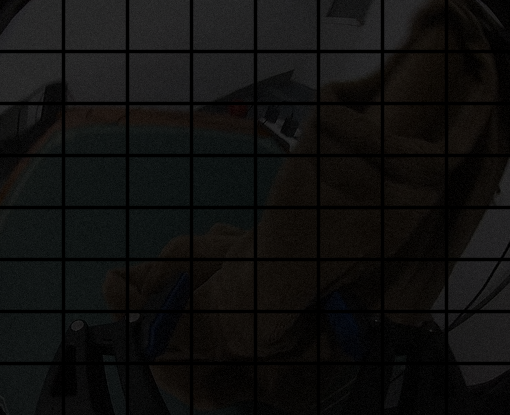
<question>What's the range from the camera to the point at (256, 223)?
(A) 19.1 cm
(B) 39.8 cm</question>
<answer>B</answer>
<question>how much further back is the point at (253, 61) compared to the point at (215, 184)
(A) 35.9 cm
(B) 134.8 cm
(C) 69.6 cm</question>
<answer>B</answer>
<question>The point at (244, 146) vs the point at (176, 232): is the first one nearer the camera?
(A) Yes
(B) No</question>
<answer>B</answer>
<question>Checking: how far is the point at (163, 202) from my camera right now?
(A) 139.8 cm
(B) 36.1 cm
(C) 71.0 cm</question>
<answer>B</answer>
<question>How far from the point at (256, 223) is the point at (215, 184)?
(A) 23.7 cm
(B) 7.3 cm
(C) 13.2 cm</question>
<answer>C</answer>
